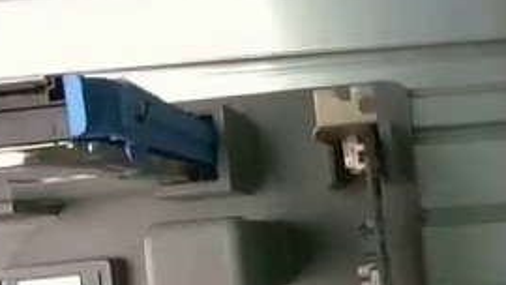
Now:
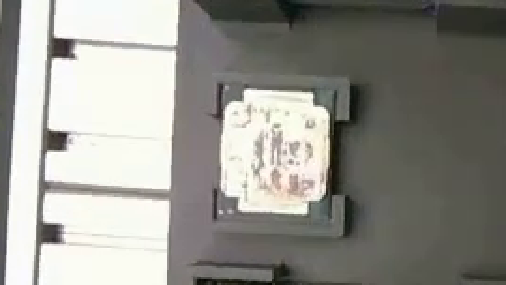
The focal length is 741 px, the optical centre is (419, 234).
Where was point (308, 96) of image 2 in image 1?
[75, 280]
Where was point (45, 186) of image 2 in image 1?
out of view
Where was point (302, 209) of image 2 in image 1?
out of view
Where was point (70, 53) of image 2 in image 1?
out of view
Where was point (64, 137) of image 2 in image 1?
out of view
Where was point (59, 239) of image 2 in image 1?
out of view
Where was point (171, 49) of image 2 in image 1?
out of view
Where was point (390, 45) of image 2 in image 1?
[146, 220]
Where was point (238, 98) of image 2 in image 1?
out of view
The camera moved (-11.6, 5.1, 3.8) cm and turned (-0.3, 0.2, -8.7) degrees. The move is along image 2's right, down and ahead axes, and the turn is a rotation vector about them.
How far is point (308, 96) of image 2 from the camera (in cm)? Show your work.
Same point in image 1: (75, 280)
Lens distortion: small
Without the rotation = (75, 280) rotated by (0.3, -0.2, 8.7) degrees = (69, 223)
Parallax in x = 69 - 308 = -239 px
Pixels from centre = 69 - 419 = -350 px
Depth = (focal length * move right - pixels from centre * move ahead) / parallax = (741 * (-11.6) - (-350) * 3.8) / (-239) = (-8595.6 - (-1330)) / (-239) = -7265.6 / (-239) = 30.4 cm
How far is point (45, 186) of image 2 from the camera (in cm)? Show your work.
Same point in image 1: out of view, so can't triangulate
Estimated depth: about 31.9 cm
